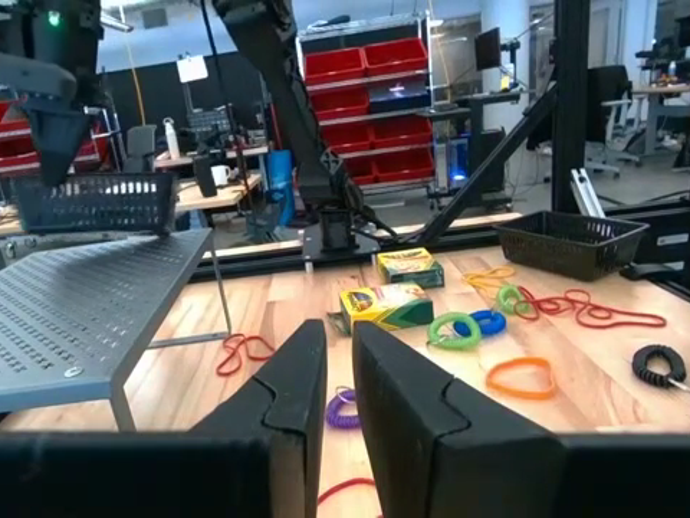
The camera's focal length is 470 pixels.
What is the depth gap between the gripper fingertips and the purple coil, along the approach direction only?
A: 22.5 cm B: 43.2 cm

A

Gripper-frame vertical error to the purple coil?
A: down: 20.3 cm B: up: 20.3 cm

A

